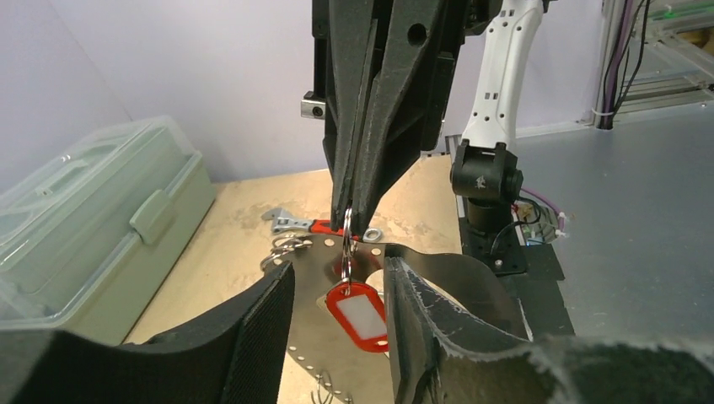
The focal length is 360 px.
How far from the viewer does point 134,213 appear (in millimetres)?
605

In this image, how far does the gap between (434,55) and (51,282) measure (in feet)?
1.834

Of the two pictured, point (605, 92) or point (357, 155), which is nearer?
point (357, 155)

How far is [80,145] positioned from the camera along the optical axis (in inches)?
27.51

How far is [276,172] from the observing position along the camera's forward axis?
91.8cm

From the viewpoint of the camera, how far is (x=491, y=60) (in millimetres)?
458

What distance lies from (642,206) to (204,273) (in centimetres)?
71.4

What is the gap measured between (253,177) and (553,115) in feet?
2.331

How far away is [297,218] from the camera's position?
2.277 feet

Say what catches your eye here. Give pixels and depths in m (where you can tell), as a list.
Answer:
- red plastic tag (359, 313)
- flat silvery band (314, 278)
- red-handled wrench (294, 223): 0.684 m
- small silvery split ring (348, 232)

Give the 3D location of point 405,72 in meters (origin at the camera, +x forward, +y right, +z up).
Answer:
(0.141, 0.019, 0.050)

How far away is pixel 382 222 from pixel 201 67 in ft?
1.663

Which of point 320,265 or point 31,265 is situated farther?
point 31,265

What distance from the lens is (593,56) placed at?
2.133 ft

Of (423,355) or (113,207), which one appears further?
(113,207)

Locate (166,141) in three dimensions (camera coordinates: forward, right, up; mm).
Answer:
(708, -371, 118)

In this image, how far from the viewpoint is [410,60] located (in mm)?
141

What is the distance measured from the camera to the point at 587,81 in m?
0.678
